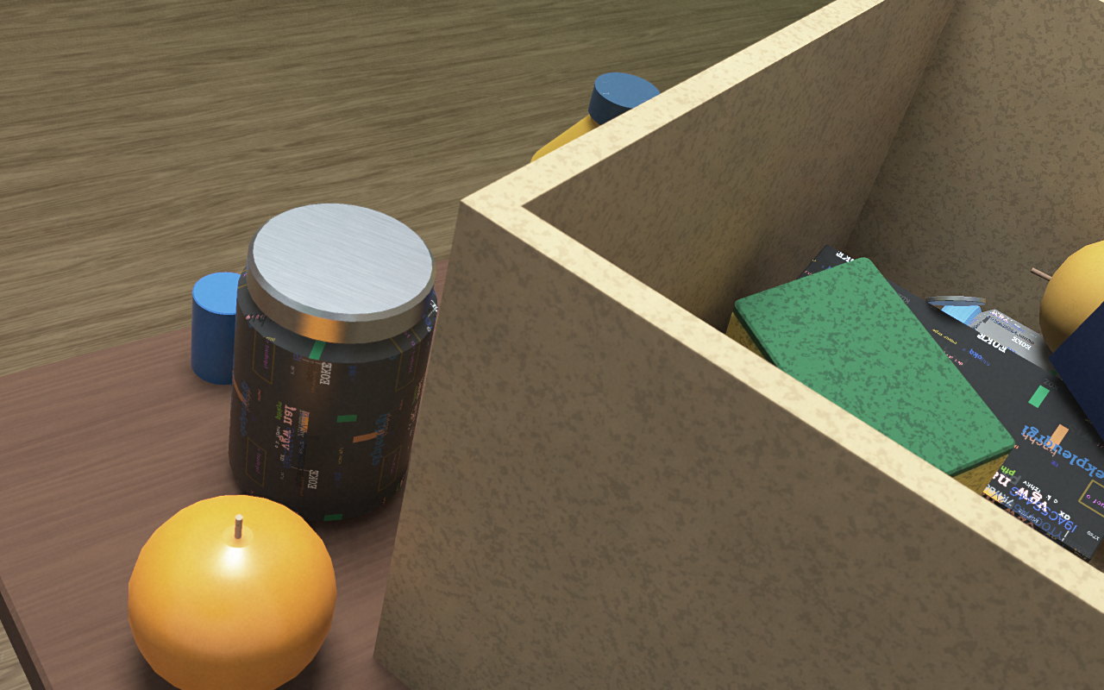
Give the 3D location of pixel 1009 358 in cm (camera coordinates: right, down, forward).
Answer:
(19.3, 0.6, 52.5)

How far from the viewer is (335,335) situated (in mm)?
461

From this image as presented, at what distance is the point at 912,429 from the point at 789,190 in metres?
0.143

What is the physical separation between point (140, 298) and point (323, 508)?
1292 mm

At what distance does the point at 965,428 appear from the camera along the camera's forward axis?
460 millimetres

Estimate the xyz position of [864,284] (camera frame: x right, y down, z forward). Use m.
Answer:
(0.126, -0.024, 0.499)

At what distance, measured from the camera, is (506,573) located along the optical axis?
1.342ft

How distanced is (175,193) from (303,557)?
1576mm

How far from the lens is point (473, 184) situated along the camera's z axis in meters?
2.093

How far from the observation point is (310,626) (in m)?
0.437

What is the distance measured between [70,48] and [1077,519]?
2045 mm

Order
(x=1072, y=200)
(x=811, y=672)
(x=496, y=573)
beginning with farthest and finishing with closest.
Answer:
(x=1072, y=200) > (x=496, y=573) > (x=811, y=672)

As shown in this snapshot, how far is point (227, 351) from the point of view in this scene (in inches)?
22.31

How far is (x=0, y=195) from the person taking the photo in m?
1.818

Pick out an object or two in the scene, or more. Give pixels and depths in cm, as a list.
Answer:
- jar [329, 359]: 46.5 cm

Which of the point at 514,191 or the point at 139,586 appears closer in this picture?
the point at 514,191

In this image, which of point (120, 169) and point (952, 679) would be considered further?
point (120, 169)

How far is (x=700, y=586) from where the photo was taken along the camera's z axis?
1.163ft
